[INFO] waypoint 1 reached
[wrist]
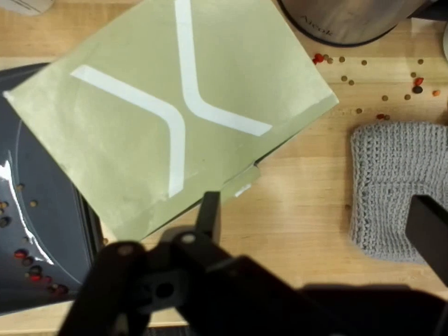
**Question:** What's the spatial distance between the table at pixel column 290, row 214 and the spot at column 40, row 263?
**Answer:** 26.6 cm

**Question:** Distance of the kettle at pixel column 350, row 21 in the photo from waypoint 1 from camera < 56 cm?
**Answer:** Yes

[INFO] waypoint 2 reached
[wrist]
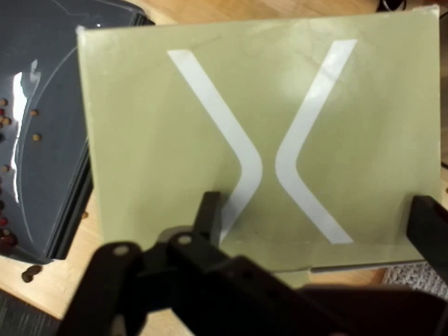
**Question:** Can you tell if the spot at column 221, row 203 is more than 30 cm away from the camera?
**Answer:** No

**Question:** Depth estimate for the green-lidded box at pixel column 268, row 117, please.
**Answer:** 14.7 cm

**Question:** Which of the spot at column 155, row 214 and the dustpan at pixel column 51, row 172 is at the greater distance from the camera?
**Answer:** The dustpan at pixel column 51, row 172

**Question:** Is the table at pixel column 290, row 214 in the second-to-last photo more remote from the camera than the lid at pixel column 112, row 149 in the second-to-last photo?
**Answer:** Yes

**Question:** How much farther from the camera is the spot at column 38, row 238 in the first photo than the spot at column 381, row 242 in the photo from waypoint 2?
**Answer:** 22.4 cm

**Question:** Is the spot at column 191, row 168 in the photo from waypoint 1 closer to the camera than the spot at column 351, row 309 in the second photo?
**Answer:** No

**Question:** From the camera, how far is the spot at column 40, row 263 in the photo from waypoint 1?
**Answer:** 37.2 cm

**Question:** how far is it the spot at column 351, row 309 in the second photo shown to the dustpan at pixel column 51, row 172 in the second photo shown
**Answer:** 30.0 cm

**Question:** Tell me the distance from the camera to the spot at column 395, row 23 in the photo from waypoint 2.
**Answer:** 14.1 cm

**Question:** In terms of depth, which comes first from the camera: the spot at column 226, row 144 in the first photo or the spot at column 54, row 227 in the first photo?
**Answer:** The spot at column 226, row 144 in the first photo

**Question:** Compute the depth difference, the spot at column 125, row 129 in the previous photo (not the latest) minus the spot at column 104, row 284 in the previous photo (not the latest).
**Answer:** 10.9 cm

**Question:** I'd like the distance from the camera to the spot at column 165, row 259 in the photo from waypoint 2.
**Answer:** 11.1 cm

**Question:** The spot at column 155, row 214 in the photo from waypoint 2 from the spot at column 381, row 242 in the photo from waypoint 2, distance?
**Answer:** 10.2 cm

